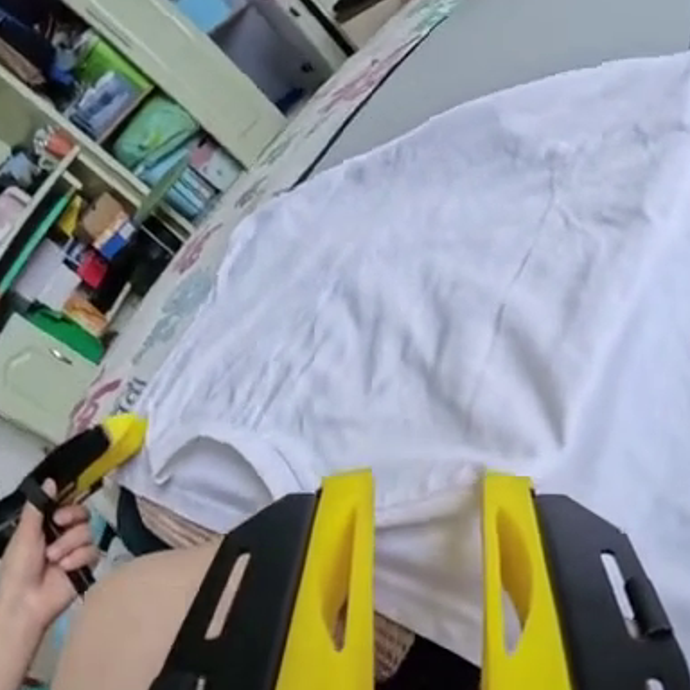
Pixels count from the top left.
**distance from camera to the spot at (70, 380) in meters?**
approx. 3.85 m

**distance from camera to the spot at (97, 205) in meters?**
approx. 4.04 m

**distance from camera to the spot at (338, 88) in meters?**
approx. 1.72 m

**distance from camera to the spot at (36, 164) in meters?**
approx. 3.83 m

